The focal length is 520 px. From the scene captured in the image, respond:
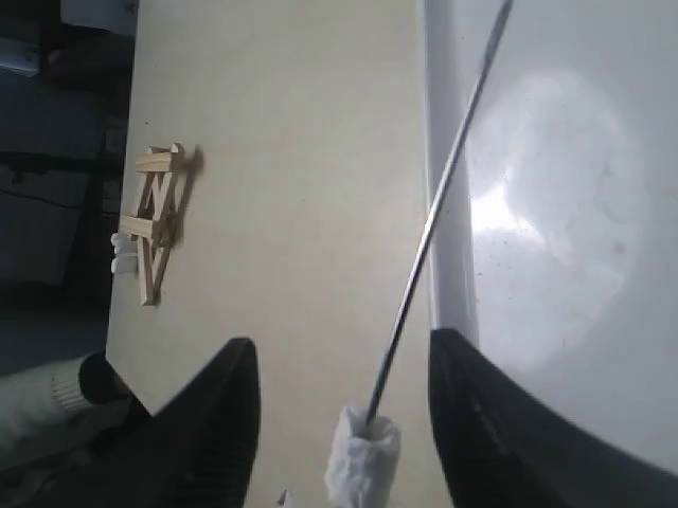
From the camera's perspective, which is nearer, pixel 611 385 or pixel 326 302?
pixel 611 385

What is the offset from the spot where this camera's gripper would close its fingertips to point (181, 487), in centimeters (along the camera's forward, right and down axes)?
(-5.2, -2.2, -0.1)

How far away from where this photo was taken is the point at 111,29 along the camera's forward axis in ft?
4.798

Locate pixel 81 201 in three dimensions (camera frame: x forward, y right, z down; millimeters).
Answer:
(1744, -851, -102)

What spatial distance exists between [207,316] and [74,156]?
1.559 meters

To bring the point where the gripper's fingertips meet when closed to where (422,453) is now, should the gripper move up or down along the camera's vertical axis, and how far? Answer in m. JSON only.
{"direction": "down", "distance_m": 0.074}

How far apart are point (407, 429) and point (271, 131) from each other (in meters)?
0.246

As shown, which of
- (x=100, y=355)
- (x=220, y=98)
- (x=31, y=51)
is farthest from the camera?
(x=31, y=51)

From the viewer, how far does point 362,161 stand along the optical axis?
1.025ft

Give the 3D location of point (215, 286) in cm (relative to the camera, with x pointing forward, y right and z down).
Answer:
(47.4, -11.1, 4.9)

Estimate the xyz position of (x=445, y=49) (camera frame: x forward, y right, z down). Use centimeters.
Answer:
(25.9, 5.3, -9.0)

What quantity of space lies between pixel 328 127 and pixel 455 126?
114 millimetres

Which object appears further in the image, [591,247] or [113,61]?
[113,61]

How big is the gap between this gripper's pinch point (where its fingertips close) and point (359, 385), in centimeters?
18.6

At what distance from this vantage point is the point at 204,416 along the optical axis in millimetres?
84

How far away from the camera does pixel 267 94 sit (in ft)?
1.377

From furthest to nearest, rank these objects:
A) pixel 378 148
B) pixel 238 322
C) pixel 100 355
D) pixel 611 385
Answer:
pixel 100 355 > pixel 238 322 > pixel 378 148 > pixel 611 385

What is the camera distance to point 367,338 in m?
0.296

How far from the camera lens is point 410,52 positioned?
28.4 cm

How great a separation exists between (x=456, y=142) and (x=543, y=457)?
0.196 m

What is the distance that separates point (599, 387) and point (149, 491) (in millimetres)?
170

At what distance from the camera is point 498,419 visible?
80mm

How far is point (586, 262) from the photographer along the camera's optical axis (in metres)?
0.194

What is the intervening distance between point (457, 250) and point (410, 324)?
0.166 ft

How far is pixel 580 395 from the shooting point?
0.630 ft

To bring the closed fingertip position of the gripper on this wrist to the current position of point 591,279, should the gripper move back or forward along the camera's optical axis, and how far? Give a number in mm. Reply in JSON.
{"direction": "forward", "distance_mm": 72}
